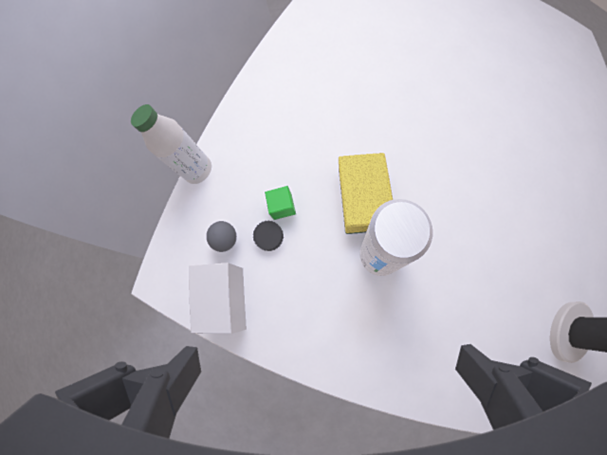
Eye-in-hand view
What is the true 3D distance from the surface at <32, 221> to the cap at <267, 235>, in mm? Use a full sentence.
The 3D distance between the surface at <32, 221> and the cap at <267, 235> comes to 536 millimetres.

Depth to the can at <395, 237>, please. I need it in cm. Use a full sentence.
The distance between the lens and the can at <395, 237> is 22 centimetres.

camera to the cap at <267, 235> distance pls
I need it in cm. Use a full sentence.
From the viewpoint of this photo, the cap at <267, 235> is 36 centimetres away.

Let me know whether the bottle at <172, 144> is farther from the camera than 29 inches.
No.

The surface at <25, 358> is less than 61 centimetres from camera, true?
No.

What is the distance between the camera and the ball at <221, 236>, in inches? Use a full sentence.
The ball at <221, 236> lies at roughly 13 inches from the camera.

